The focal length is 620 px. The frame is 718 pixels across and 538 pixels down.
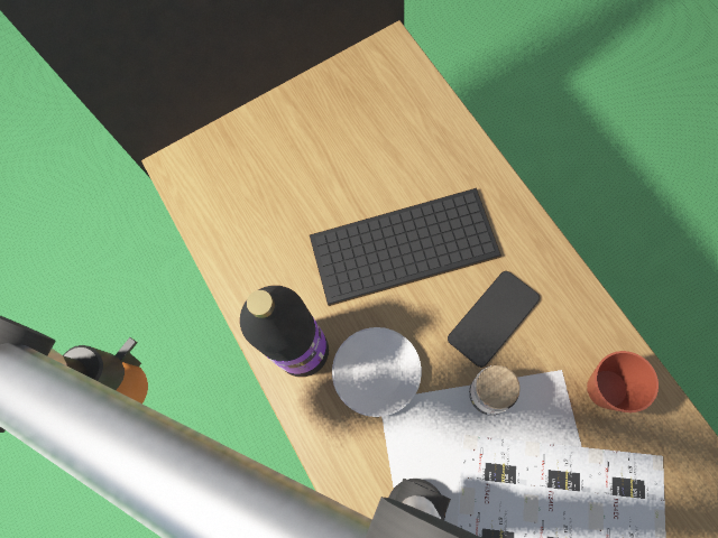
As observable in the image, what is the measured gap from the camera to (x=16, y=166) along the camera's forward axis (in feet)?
7.42

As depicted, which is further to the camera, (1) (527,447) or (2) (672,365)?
(2) (672,365)

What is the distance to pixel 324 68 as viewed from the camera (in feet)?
3.87

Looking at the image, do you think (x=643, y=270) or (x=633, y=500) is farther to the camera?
(x=643, y=270)

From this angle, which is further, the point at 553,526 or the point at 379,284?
the point at 379,284

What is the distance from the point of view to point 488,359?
0.98m

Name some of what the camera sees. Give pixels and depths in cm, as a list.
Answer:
- phone [493,318]: 99.9 cm
- plate [376,371]: 99.0 cm
- keyboard [404,247]: 103.8 cm
- cup [623,382]: 95.7 cm

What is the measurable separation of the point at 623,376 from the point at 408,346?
33.2cm

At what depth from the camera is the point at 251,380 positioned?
6.411ft

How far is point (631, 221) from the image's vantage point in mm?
2021

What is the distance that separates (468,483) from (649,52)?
74.84 inches

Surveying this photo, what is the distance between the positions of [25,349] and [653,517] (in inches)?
34.24

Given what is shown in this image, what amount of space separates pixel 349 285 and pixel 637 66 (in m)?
1.72

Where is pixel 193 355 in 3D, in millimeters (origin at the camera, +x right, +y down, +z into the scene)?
(-535, 281, 1993)

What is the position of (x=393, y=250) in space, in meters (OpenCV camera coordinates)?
(0.058, -0.031, 1.038)

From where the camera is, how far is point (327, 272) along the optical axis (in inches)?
40.74

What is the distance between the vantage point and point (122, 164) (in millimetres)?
2231

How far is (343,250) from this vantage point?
104.8 cm
